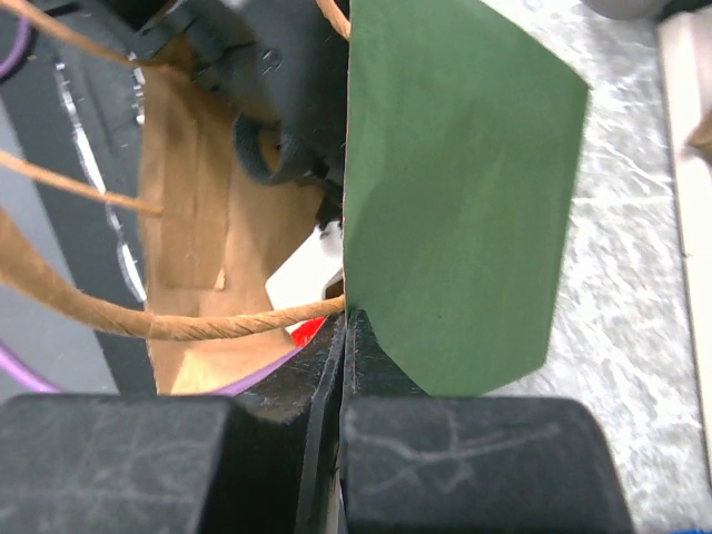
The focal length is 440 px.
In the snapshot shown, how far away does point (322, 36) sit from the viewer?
5.10 inches

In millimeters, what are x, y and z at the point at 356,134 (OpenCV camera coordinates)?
(-2, -40, 133)

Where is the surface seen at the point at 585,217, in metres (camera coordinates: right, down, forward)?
(0.217, -0.046, 0.426)

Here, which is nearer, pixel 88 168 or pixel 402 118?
pixel 402 118

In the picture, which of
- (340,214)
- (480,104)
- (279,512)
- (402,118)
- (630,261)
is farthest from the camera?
(630,261)

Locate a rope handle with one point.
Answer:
(168, 326)

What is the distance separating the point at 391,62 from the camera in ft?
0.453

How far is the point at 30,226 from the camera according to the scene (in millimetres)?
396

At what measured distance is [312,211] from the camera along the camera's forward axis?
27.4cm

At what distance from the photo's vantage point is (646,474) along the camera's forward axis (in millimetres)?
423

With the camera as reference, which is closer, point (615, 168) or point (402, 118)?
point (402, 118)

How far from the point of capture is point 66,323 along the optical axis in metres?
0.398

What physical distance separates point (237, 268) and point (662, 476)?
0.452m

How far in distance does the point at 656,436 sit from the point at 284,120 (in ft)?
1.563

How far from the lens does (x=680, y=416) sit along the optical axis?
426 millimetres

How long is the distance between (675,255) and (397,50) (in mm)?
421

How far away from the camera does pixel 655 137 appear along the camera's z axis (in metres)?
0.432

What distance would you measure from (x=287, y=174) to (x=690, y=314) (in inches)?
17.17
